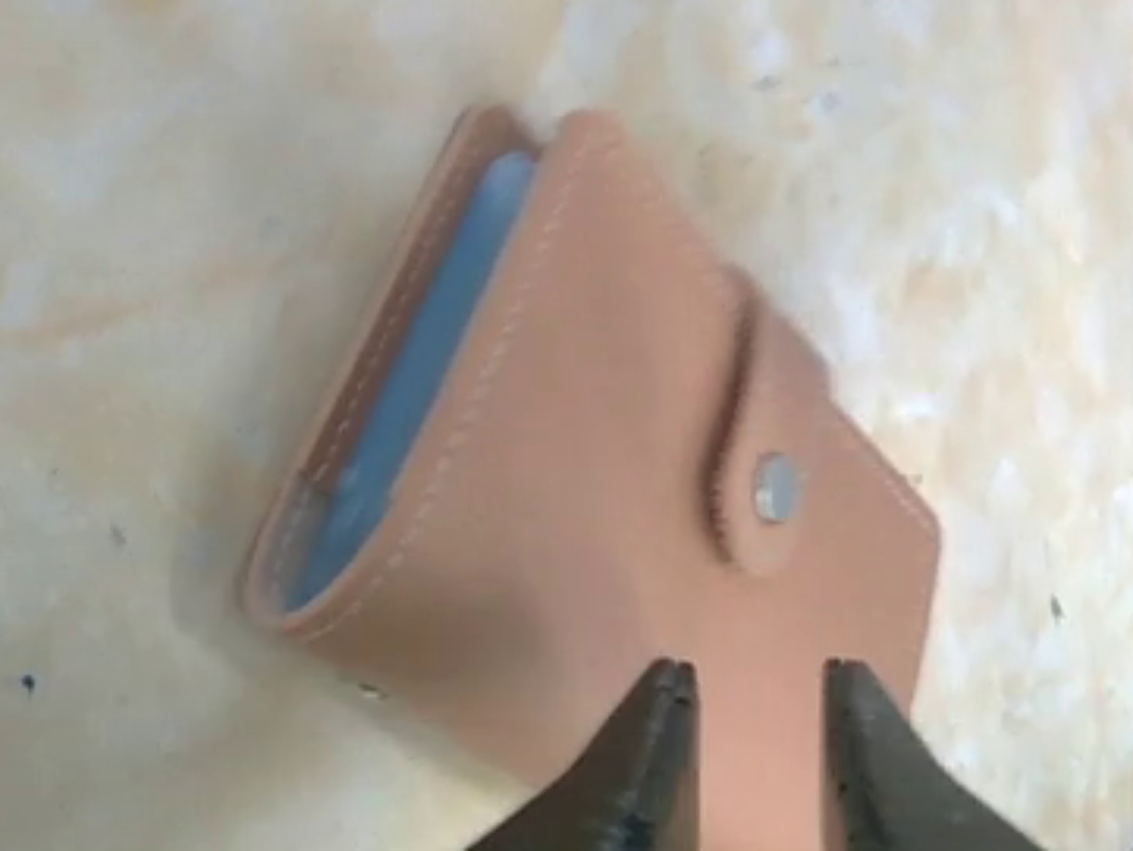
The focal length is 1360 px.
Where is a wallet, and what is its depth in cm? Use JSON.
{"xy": [579, 472], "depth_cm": 16.0}
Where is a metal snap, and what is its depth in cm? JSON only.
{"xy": [776, 491], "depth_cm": 18.8}
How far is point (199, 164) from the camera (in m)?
0.146
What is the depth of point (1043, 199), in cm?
33.2
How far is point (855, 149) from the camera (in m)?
0.259
